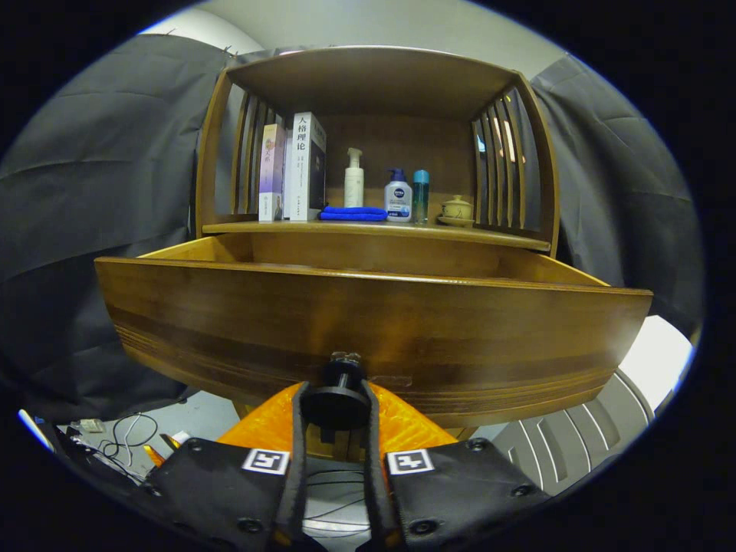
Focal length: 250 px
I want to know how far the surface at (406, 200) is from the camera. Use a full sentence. Relative to the camera, the surface at (406, 200) sits at a depth of 52.1 cm.
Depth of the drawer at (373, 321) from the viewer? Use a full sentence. The scene depth at the drawer at (373, 321) is 14.0 cm.
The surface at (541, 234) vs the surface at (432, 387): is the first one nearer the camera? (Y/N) N
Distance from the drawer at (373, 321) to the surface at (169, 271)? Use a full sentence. Between the surface at (169, 271) and the drawer at (373, 321), the distance is 14.7 cm.
